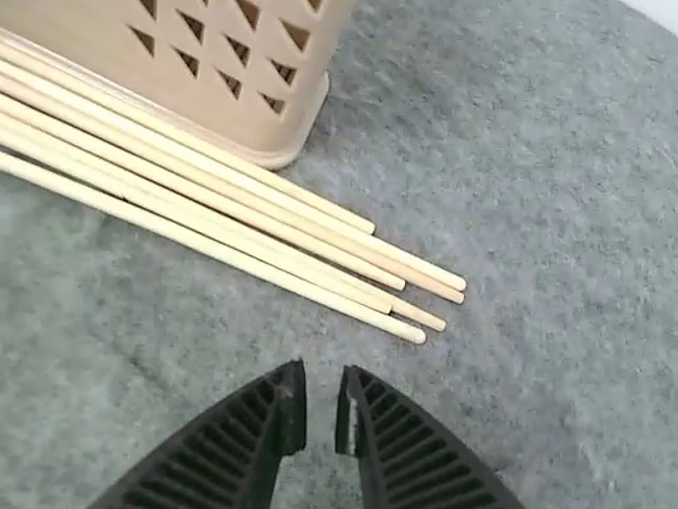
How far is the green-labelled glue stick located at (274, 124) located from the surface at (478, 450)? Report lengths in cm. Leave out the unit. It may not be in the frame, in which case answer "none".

none

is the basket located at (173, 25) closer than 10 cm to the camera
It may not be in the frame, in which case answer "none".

No

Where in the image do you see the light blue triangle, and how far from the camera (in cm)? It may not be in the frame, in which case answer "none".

none

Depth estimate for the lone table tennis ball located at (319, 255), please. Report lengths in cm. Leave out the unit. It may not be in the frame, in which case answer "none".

none

